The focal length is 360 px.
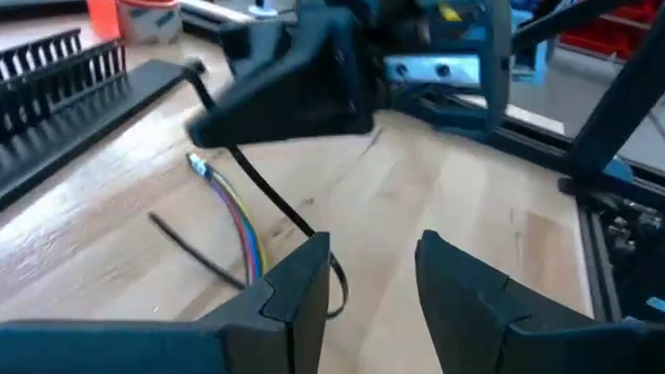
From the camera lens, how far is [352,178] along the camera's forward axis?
33.8cm

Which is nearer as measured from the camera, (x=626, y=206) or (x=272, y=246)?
(x=272, y=246)

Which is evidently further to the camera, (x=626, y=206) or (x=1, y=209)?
(x=626, y=206)

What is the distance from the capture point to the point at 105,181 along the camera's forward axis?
10.90 inches

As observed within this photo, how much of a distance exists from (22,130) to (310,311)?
13.31 inches

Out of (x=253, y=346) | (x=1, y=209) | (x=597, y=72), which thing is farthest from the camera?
(x=597, y=72)

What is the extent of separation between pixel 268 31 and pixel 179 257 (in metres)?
0.152

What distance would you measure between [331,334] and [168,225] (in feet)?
0.449

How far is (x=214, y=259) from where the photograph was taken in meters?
0.238

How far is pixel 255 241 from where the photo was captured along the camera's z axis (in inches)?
10.02

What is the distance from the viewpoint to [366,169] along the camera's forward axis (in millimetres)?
354

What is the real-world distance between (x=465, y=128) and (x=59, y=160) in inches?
11.69

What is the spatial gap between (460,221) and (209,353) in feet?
1.008

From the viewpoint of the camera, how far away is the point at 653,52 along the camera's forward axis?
322 millimetres

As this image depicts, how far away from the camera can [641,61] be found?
1.081 feet

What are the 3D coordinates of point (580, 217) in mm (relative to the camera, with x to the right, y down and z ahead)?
(249, 31, 352)

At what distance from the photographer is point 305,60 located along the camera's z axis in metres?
0.154

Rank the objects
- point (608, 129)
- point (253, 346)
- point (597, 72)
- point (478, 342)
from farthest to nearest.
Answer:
point (597, 72) > point (608, 129) > point (478, 342) > point (253, 346)

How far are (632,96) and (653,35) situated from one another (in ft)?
0.182

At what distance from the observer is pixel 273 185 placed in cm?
30.8

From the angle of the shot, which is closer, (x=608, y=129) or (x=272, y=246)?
(x=272, y=246)

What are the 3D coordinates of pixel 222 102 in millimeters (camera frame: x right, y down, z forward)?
(-46, -36, 152)

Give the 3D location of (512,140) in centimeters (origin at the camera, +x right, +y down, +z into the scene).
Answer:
(21.7, -5.6, 42.8)
